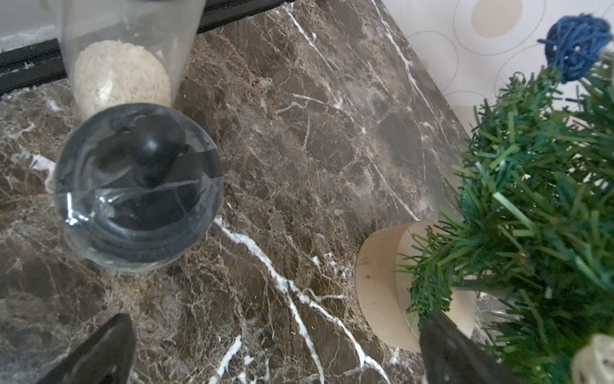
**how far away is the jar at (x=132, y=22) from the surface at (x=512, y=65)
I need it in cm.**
51.0

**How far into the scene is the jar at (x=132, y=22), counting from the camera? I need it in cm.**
10.4

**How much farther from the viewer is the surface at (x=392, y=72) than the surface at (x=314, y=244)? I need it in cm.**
14.0

